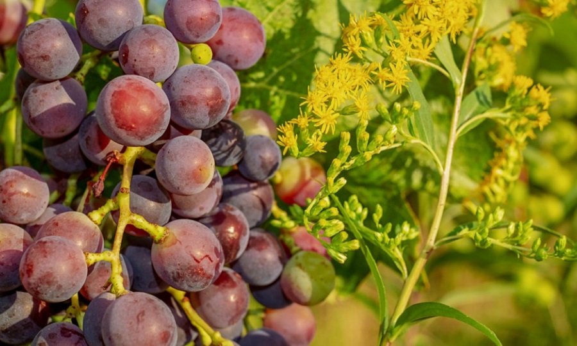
1. Find the true width of the purple grape located at (132,110). (in cm)
1.7
2. Let's figure out how wide the green leaf located at (422,113) is. (in cm)
0.6
3. Farther one, the purple grape located at (132,110) or the yellow flower cluster located at (516,136)?
yellow flower cluster
4. gripper aperture needed for the unripe green grape located at (308,278)? (in cm)
1.4
5. what length is the yellow flower cluster located at (516,136)
(in cm)
3.7
